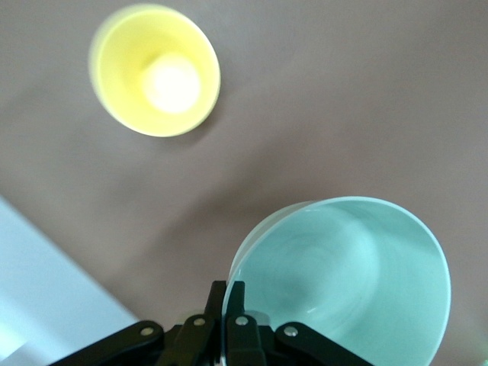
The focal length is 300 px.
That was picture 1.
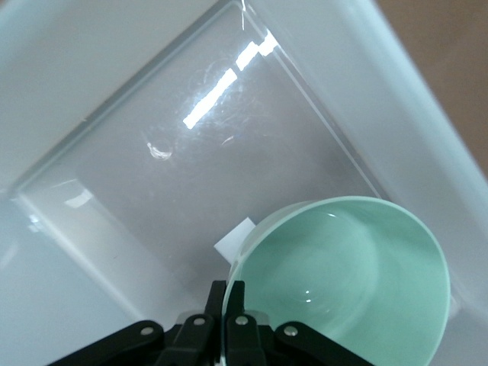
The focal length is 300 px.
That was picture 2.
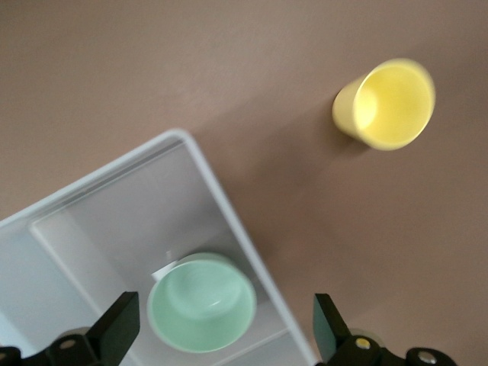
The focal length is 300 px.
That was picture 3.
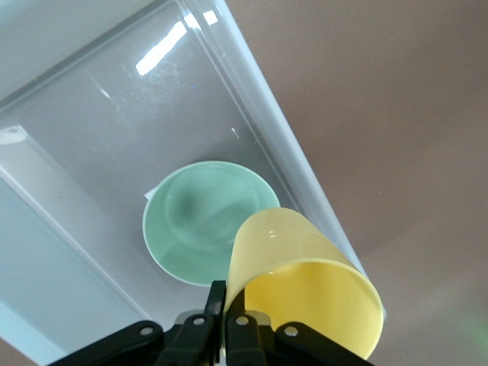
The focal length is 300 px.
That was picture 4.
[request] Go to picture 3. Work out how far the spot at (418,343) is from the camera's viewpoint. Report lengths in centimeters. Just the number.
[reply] 43.5
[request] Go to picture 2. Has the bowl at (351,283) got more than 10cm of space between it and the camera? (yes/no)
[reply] yes
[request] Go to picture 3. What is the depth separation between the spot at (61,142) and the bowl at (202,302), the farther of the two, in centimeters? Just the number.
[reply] 6.3
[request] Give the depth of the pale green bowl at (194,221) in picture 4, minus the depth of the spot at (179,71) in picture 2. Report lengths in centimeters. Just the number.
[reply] 10.2
